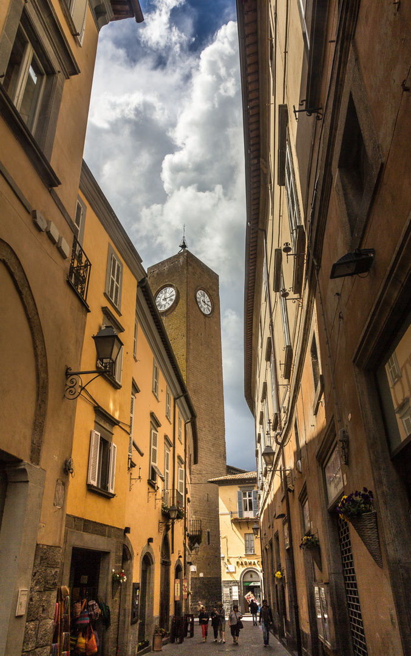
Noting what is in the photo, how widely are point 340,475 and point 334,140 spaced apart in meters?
3.90

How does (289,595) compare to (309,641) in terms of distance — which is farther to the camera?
(289,595)

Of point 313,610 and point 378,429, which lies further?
point 313,610

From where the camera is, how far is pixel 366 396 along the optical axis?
163 inches

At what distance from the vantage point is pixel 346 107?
409 cm

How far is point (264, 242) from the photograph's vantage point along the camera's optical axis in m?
15.9

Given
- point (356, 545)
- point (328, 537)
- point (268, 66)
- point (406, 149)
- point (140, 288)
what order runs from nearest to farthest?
1. point (406, 149)
2. point (356, 545)
3. point (328, 537)
4. point (268, 66)
5. point (140, 288)

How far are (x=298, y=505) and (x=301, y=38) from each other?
9.34 metres

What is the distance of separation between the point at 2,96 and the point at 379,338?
162 inches

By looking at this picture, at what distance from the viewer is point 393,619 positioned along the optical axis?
11.7 ft

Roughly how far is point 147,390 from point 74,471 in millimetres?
6852

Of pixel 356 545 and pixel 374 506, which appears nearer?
pixel 374 506

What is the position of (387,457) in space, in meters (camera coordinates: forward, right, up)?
(3.81, 1.48, -1.06)

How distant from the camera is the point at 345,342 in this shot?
4828 mm

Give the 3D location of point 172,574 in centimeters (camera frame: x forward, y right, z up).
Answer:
(1736, -122, -917)

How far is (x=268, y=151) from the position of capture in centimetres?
1288

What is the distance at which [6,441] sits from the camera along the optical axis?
433 centimetres

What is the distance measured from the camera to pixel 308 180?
6.48 m

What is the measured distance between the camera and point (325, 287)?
234 inches

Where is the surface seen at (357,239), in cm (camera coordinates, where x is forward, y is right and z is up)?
(404, 131, 77)

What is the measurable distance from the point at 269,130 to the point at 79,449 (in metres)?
8.94

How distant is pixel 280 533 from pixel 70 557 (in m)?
9.83

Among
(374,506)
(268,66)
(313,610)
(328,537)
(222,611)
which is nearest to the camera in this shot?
(374,506)
